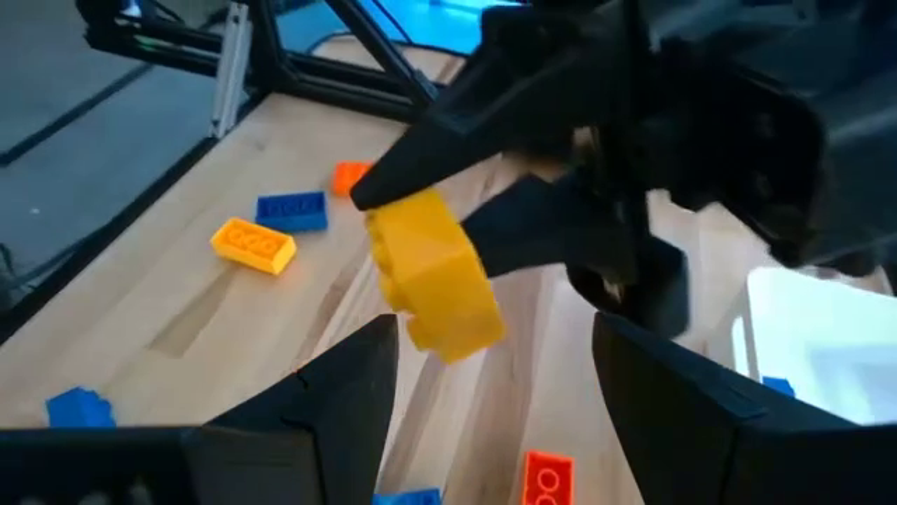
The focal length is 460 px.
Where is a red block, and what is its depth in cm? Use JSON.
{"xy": [547, 467], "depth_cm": 30.8}
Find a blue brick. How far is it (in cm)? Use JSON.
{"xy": [288, 212], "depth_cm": 42.7}
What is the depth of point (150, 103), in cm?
194.2
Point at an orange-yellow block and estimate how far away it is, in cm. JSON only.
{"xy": [250, 244], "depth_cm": 40.1}
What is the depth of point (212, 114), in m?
0.536
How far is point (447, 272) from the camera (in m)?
0.115
